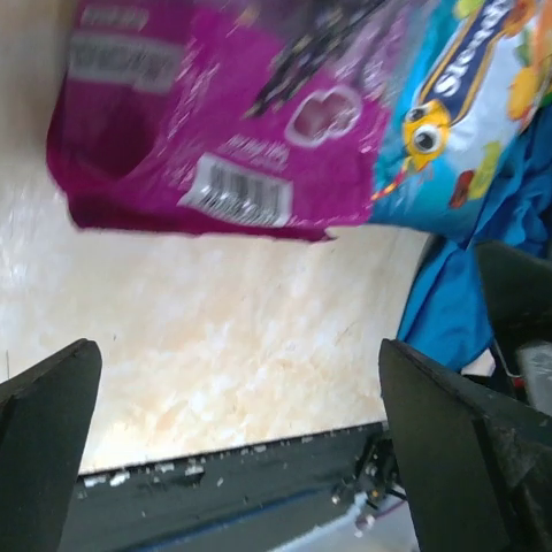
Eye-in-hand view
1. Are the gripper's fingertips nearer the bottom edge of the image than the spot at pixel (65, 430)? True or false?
False
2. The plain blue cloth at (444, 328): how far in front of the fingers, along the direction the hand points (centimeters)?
19.6 centimeters
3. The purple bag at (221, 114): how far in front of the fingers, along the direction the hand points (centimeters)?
6.0 centimeters
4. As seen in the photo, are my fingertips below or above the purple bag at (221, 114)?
Below
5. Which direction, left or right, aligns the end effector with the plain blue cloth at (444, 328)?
Right
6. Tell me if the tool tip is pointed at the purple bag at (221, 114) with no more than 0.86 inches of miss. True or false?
False
